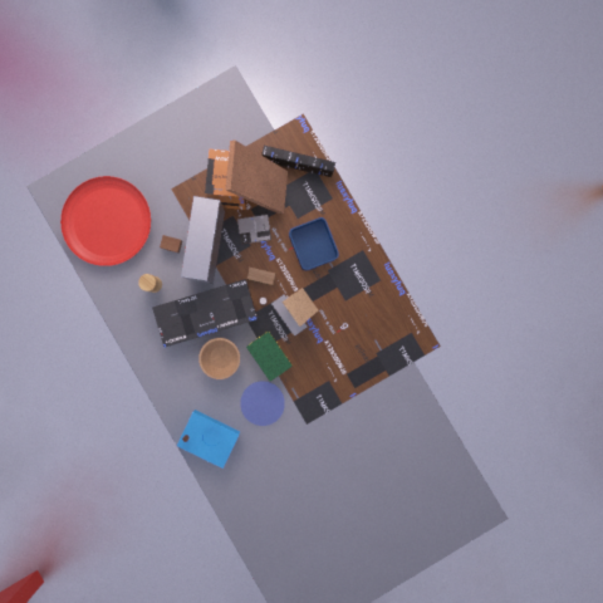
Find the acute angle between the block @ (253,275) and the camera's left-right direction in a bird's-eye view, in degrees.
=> 13
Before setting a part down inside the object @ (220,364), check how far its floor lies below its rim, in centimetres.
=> 2.5
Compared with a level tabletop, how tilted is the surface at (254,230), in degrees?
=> 10
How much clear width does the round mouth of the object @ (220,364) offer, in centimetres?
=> 7.9
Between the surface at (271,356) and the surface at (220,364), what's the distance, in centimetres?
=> 11.6
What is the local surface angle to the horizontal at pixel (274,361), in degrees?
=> 0
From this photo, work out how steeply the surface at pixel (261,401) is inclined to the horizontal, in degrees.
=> 0
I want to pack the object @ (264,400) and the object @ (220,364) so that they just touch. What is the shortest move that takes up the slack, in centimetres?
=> 4.8
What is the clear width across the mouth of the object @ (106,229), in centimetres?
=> 19.5
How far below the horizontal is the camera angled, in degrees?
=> 85
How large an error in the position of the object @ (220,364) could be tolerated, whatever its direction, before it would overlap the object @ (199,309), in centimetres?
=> 1.3
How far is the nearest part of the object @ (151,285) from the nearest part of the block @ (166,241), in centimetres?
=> 6.3
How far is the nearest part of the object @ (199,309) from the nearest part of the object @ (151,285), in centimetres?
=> 3.2
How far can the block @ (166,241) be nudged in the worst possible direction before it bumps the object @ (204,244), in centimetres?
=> 2.9
